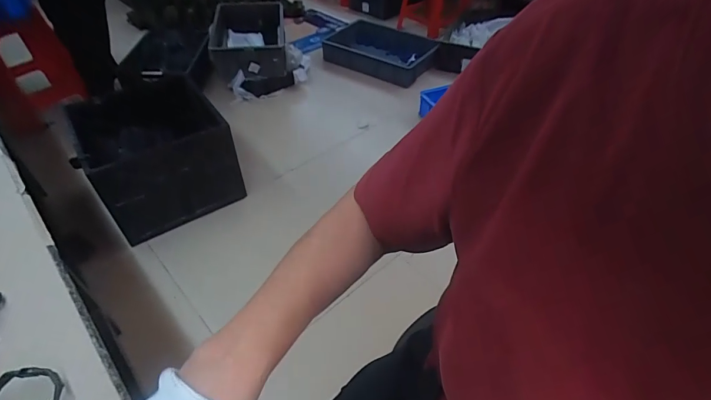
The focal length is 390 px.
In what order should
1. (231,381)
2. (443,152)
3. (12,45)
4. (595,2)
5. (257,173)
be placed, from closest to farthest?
(595,2), (231,381), (443,152), (257,173), (12,45)

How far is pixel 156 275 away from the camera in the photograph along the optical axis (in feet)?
3.972

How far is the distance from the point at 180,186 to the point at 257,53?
2.710 ft

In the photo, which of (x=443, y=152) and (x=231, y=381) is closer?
(x=231, y=381)

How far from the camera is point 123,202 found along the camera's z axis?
1220 mm

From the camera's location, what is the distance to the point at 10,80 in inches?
60.12

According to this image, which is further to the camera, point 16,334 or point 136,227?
point 136,227

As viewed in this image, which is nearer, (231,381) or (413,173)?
(231,381)

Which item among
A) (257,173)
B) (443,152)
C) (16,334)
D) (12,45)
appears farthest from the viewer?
(12,45)

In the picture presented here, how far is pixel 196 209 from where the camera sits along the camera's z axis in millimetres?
1394

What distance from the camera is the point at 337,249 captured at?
1.134 ft

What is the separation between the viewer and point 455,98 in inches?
10.61

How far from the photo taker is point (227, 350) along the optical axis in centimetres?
25.5

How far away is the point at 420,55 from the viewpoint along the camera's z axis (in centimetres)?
234.9

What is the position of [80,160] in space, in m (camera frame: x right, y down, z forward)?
(-0.786, -0.114, 1.124)

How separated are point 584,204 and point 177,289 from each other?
1.235m

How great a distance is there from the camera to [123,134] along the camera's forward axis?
4.657 feet

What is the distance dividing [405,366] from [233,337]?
22.2 cm

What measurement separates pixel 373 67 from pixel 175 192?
1390mm

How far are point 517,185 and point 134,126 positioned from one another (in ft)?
5.197

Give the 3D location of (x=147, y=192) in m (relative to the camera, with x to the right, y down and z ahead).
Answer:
(-0.667, -0.024, 1.259)

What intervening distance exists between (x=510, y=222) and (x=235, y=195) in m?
1.348

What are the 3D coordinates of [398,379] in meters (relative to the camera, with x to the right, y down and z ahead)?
(0.045, 0.187, 0.410)
